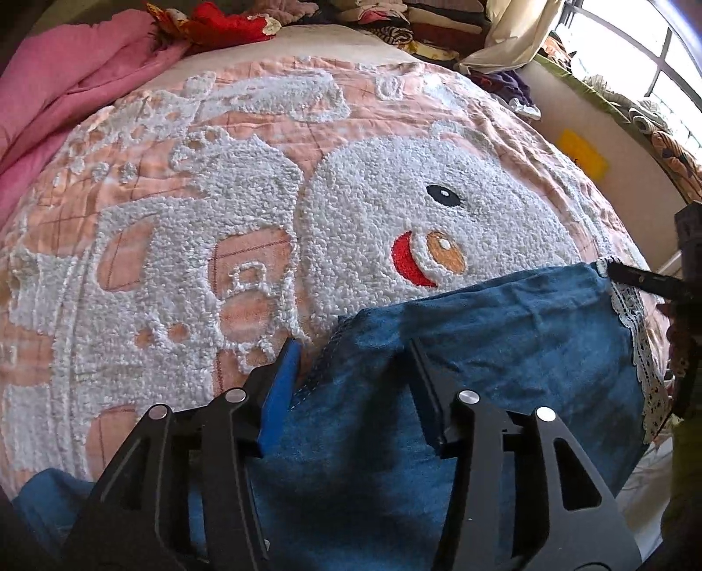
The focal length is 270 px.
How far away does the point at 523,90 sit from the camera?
0.96m

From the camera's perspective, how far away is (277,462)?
3.10 inches

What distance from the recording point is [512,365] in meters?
0.11

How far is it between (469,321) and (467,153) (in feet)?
0.71

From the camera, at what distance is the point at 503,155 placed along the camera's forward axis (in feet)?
0.88

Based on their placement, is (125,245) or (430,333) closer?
(430,333)

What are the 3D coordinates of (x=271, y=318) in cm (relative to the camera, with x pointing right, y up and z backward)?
(-3.8, -1.8, -12.7)

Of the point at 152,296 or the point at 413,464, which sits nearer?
the point at 413,464

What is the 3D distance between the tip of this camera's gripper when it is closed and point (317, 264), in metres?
0.05

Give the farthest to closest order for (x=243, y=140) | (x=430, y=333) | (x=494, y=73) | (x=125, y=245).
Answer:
(x=494, y=73) > (x=243, y=140) > (x=125, y=245) > (x=430, y=333)

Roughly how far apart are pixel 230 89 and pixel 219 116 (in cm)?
12.1

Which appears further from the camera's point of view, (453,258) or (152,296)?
(453,258)

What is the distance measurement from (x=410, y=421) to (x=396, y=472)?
0.02 metres

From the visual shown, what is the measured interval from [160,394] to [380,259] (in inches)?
5.46

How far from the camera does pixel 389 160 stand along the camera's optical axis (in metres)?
0.21

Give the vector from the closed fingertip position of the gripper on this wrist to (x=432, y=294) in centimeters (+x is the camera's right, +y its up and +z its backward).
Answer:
(4.7, 2.7, -1.7)

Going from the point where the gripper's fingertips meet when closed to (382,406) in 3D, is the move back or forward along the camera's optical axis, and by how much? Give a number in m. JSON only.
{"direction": "back", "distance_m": 0.035}

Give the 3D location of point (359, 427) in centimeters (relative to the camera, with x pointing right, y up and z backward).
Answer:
(0.3, -5.5, -9.1)

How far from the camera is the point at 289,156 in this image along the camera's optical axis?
0.20 metres

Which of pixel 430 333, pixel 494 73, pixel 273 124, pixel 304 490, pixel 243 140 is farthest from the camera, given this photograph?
pixel 494 73

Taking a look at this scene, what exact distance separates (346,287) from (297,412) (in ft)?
0.23

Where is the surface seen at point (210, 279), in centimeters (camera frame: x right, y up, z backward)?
(-7.5, 0.1, -13.3)

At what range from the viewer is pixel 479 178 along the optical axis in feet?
0.73

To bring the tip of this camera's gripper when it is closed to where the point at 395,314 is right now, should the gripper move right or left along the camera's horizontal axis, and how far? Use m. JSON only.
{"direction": "right", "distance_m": 0.020}

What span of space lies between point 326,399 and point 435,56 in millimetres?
1709

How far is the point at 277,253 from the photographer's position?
14.7 cm

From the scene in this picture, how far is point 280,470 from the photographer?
7.7 cm
